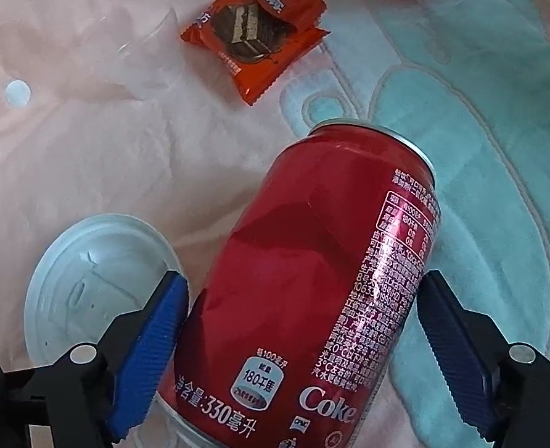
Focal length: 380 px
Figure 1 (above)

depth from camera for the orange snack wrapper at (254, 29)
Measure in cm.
The depth of the orange snack wrapper at (254, 29) is 19.7cm.

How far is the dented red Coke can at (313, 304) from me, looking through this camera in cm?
The scene depth at the dented red Coke can at (313, 304) is 9.4cm.

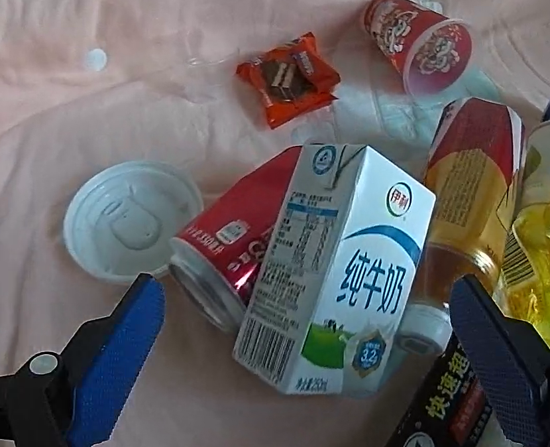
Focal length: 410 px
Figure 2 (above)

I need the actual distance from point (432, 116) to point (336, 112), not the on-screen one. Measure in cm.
The segment joining point (432, 116) and point (336, 112) has a length of 9.0cm.

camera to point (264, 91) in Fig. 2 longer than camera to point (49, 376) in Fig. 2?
Yes.

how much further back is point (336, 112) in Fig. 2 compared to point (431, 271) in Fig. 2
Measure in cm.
Relative to point (431, 271) in Fig. 2, point (336, 112) in Fig. 2 is further back by 14.4cm.

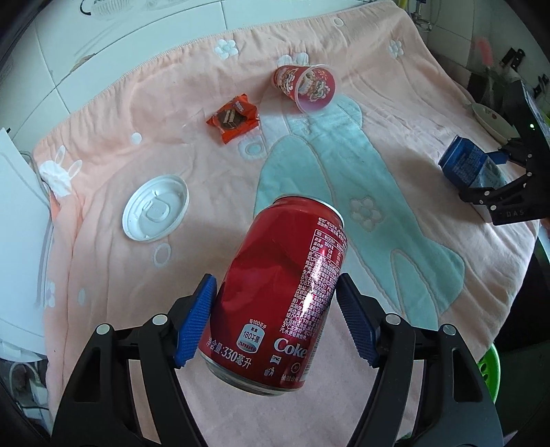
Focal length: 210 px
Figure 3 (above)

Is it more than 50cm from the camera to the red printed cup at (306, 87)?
No.

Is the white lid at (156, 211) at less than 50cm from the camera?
Yes.

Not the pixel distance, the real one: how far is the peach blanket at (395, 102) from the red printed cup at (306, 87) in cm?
The distance of the peach blanket at (395, 102) from the red printed cup at (306, 87) is about 18.7cm.

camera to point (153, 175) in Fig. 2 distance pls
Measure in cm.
In camera coordinates, point (153, 175) in Fig. 2 has a depth of 28.0cm.

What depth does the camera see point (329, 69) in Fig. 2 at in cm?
The distance from the camera to point (329, 69) in Fig. 2 is 31.6cm.

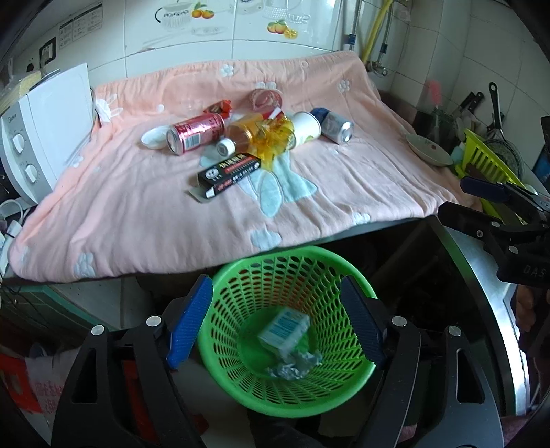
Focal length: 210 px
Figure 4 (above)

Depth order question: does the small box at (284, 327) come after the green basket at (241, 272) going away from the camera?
Yes.

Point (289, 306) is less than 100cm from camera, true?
Yes.

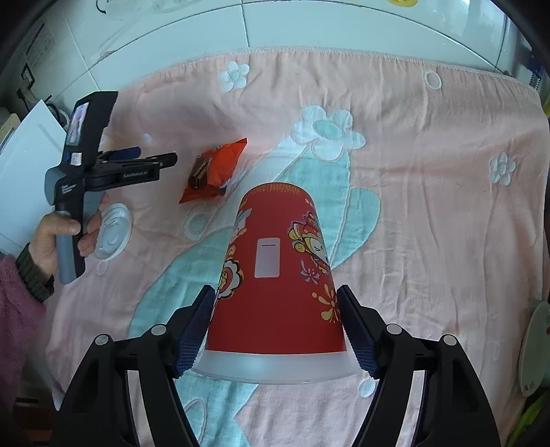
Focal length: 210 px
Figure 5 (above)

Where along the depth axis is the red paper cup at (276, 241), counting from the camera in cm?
The camera is separated from the red paper cup at (276, 241) by 10.8cm.

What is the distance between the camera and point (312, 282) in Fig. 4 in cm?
The estimated depth of point (312, 282) in Fig. 4 from the camera is 39.3cm.

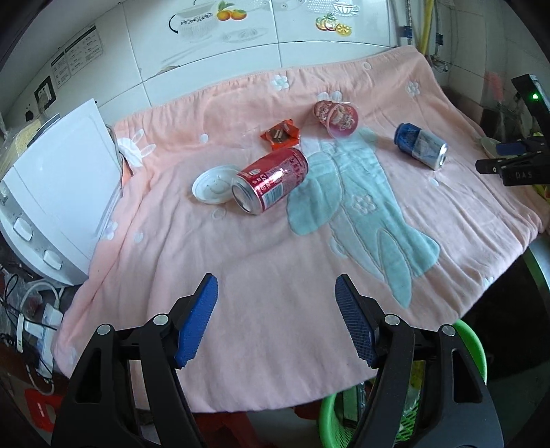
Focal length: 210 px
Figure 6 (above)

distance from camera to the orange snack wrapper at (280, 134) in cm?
From where the picture was taken, the orange snack wrapper at (280, 134) is about 42.0cm away.

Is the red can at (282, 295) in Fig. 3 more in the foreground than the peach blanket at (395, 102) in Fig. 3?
Yes.

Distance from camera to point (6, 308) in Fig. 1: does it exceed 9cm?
Yes.

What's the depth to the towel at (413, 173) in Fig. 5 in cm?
The camera sees the towel at (413, 173) in Fig. 5 at a depth of 23.4cm.

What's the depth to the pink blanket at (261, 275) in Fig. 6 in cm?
Relative to the camera, the pink blanket at (261, 275) in Fig. 6 sits at a depth of 23.9cm.

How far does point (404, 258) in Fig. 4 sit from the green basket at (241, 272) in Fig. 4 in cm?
Point (404, 258) in Fig. 4 lies at a distance from the green basket at (241, 272) in Fig. 4 of about 44.5cm.

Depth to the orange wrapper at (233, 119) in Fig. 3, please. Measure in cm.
The orange wrapper at (233, 119) in Fig. 3 is at a depth of 28.7cm.

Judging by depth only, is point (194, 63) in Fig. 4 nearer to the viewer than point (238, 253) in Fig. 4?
No.

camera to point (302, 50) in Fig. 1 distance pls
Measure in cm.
The camera is separated from point (302, 50) in Fig. 1 by 20.1cm.

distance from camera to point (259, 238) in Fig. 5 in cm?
Seen from the camera, point (259, 238) in Fig. 5 lies at a depth of 11.1cm.

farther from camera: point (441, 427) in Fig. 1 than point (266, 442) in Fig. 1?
Yes.

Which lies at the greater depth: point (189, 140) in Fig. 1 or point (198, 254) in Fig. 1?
Of the two, point (189, 140) in Fig. 1 and point (198, 254) in Fig. 1, the farther is point (189, 140) in Fig. 1.

